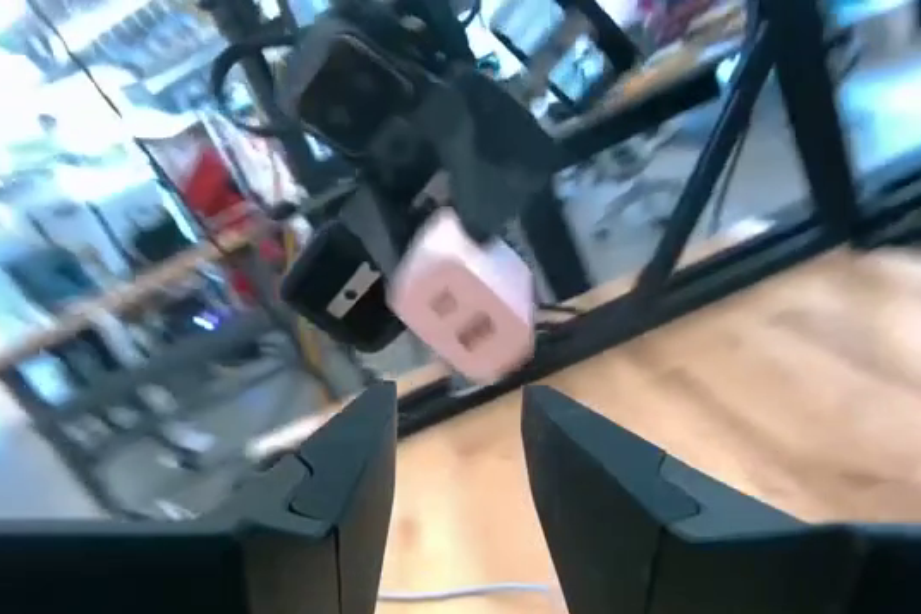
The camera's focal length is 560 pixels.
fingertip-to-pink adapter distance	6.5 centimeters
